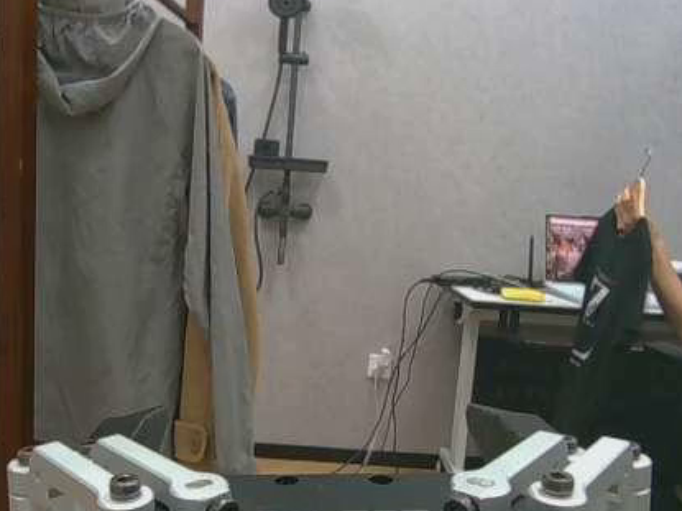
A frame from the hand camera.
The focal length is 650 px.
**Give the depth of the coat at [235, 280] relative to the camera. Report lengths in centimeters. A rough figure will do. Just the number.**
91

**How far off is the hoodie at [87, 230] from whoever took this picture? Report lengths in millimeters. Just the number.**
871

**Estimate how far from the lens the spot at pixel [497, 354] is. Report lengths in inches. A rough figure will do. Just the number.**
85

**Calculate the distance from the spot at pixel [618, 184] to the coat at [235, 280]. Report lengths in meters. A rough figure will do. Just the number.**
1.90

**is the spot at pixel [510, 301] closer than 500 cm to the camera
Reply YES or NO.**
YES

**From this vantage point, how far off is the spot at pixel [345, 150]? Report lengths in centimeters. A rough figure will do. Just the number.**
234

